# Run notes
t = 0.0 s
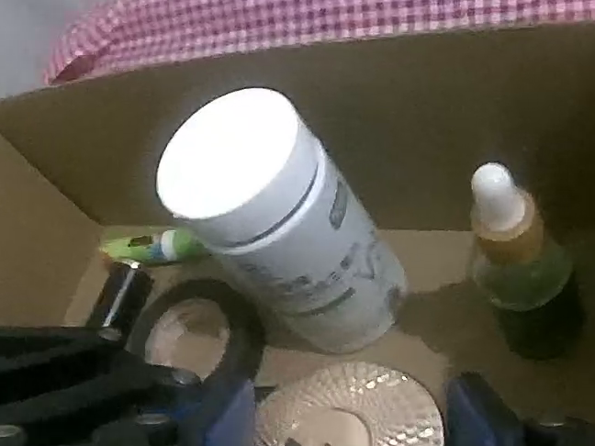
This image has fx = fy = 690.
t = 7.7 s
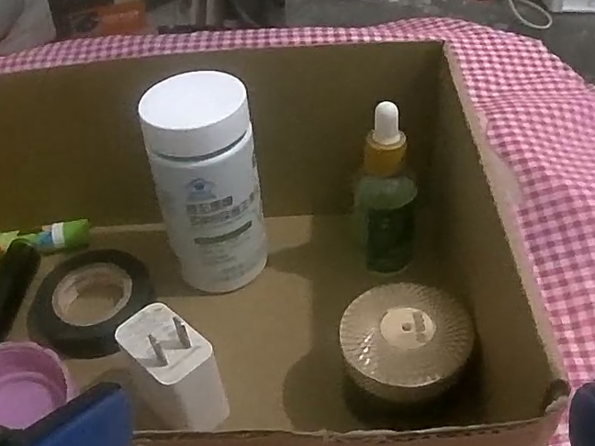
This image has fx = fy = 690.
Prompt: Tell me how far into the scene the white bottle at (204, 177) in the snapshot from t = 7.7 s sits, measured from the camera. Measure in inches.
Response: roughly 12 in

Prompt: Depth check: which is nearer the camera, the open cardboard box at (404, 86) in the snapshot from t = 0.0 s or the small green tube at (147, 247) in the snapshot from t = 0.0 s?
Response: the open cardboard box

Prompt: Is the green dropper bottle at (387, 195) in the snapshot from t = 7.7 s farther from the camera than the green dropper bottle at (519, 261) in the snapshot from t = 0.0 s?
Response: yes

